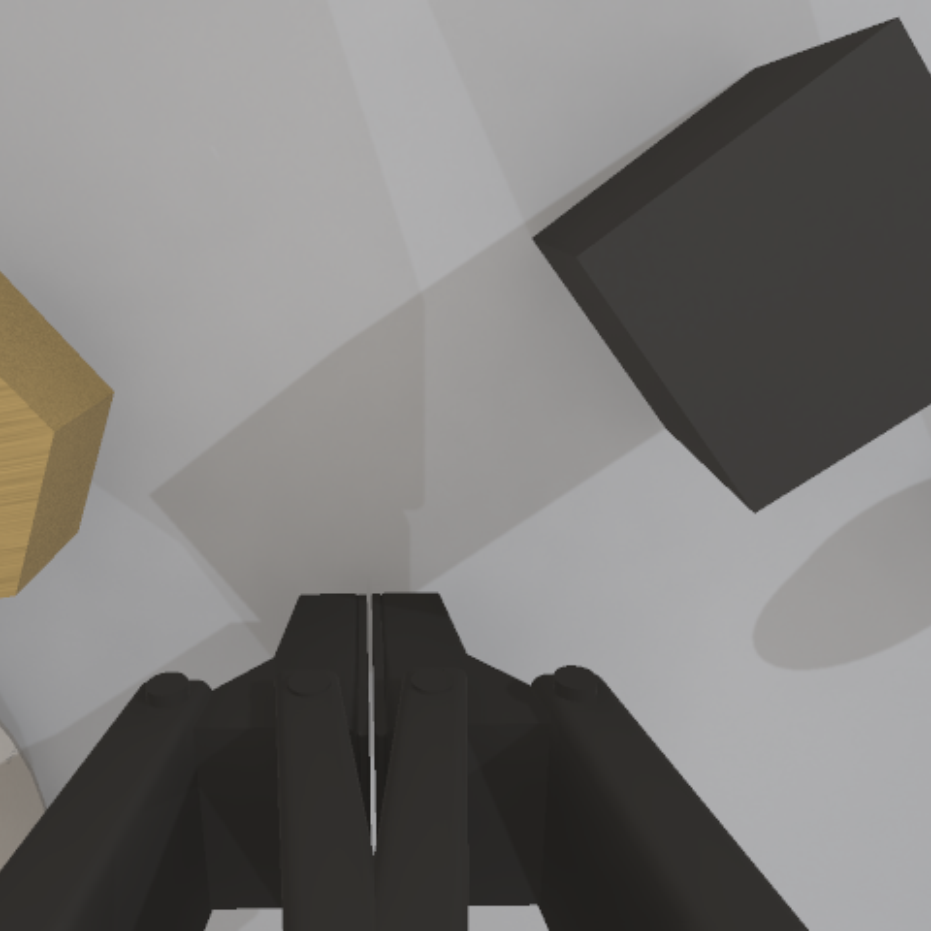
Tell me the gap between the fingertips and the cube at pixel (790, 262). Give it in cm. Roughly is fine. 7 cm
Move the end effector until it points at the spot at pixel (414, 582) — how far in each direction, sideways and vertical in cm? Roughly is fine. right: 1 cm, then up: 1 cm
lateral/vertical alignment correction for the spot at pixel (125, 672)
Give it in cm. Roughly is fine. left: 4 cm, then down: 1 cm
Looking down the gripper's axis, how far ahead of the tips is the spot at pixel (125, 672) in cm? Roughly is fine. 1 cm
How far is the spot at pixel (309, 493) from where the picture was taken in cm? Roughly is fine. 12 cm
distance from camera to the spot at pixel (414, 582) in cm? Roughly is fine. 12 cm
